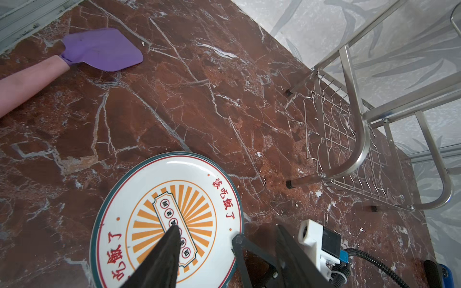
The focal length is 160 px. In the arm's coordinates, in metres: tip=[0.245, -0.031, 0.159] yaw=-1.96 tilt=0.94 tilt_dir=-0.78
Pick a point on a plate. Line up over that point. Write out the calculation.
Plate: pixel (176, 189)
Where the gripper would land: (175, 223)
Offset right in the picture ≈ -0.006 m
Offset up in the picture ≈ 0.041 m
Picture right, in the arm's axes = (cos(yaw), sin(yaw)) = (cos(-1.96), sin(-1.96)) = (-0.379, -0.925)
Picture up, in the arm's axes = (-sin(yaw), cos(yaw)) = (0.925, -0.379)
Move = offset right · picture right + offset up · picture up = -0.006 · (-0.379, -0.925) + 0.041 · (0.925, -0.379) = (0.040, -0.010) m
New position = tip + move = (0.245, -0.031) + (0.040, -0.010) = (0.285, -0.041) m
Length of the move = √(0.040² + (-0.010)²) = 0.041 m
Lined up before the move (within 0.02 m)? 0.041 ≥ 0.02, so no
